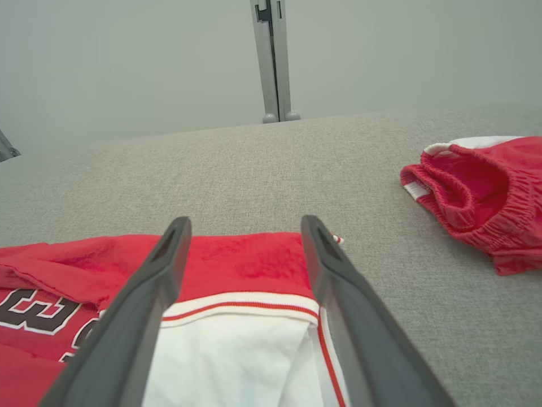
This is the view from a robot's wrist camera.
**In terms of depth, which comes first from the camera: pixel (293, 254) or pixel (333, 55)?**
pixel (293, 254)

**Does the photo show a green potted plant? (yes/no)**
no

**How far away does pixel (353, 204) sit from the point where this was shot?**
285 millimetres

